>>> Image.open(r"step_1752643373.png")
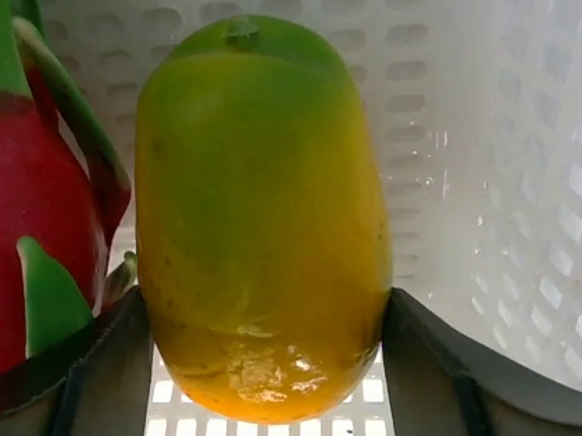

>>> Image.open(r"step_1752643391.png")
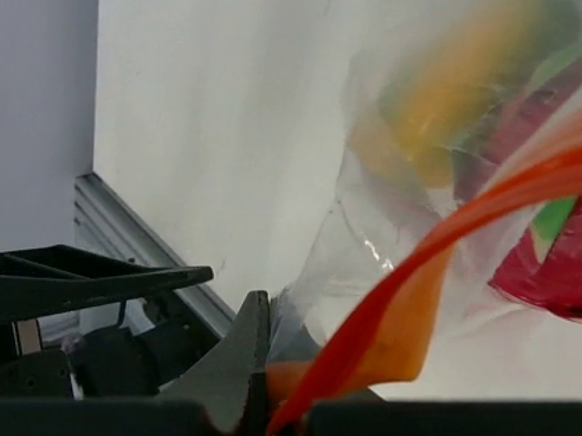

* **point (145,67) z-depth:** 22 inches
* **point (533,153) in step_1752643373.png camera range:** 5 inches
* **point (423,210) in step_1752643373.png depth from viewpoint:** 7 inches
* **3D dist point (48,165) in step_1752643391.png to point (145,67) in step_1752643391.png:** 10 inches
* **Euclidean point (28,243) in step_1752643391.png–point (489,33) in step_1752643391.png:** 28 inches
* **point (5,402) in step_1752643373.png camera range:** 3 inches
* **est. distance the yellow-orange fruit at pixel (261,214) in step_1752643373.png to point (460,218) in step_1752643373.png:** 3 inches
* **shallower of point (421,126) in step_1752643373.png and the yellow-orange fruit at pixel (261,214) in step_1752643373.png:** the yellow-orange fruit at pixel (261,214) in step_1752643373.png
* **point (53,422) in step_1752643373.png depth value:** 3 inches
